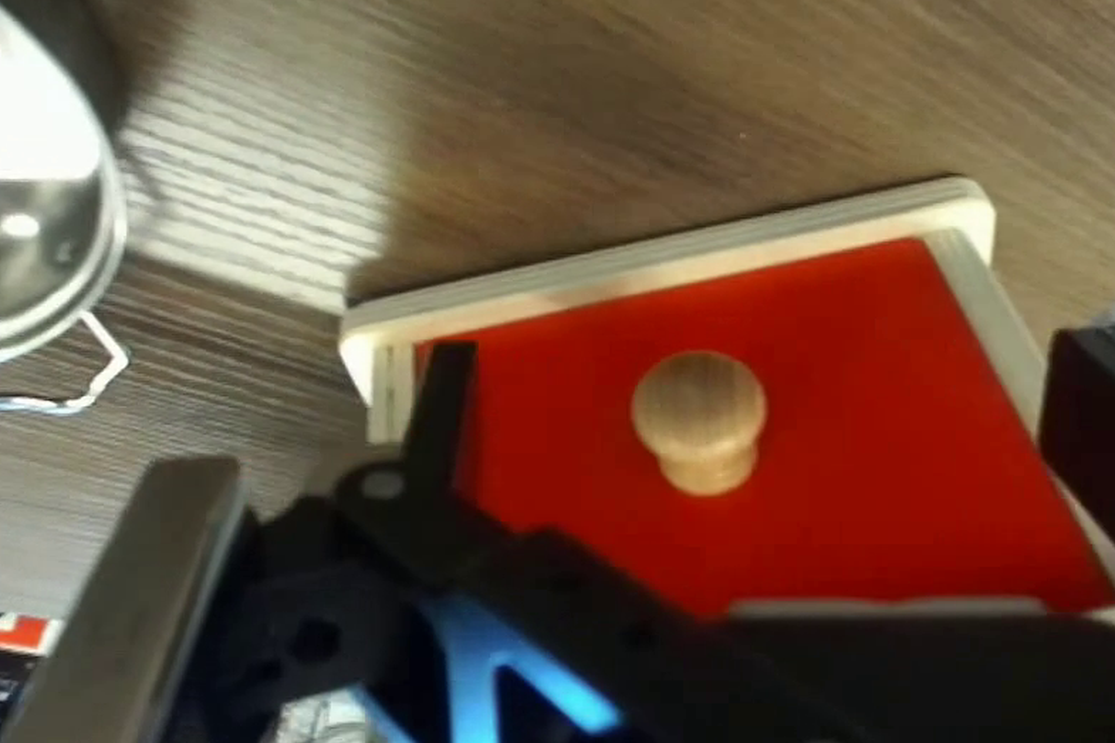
> Quick check: width of the polished-looking wooden knob?
The polished-looking wooden knob measures 22 mm across.
> how far away is the polished-looking wooden knob from the camera in this shot
The depth at the polished-looking wooden knob is 180 mm.
